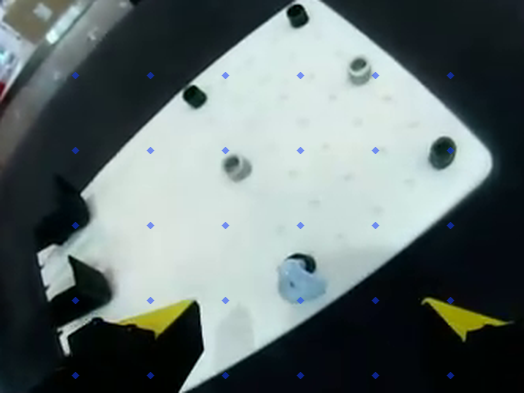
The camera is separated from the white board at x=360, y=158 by 149 millimeters.
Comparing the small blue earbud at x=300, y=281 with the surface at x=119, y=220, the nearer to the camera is the small blue earbud at x=300, y=281.
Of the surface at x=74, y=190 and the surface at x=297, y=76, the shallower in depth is the surface at x=297, y=76.
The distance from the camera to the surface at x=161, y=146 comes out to 206 millimeters.
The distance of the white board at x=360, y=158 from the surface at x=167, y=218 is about 112 millimeters.
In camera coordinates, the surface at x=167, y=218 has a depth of 189 millimeters.
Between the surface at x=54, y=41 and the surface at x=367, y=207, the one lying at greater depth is the surface at x=54, y=41.
